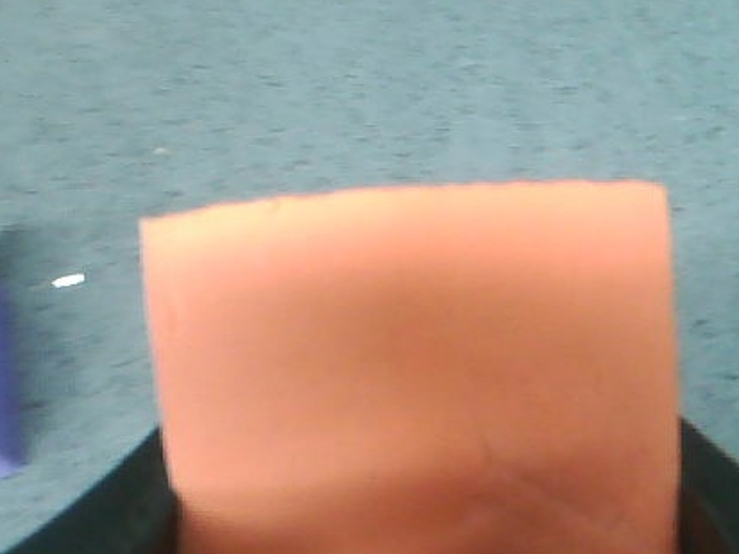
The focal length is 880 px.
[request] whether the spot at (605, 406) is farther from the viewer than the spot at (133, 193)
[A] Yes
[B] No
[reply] [B] No
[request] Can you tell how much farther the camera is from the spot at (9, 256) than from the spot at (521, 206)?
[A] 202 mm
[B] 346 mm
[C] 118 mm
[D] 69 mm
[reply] [A] 202 mm
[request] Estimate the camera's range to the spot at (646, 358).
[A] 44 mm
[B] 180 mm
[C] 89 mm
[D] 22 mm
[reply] [C] 89 mm
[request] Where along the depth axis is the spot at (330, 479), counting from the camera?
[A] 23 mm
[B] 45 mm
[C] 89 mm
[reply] [C] 89 mm
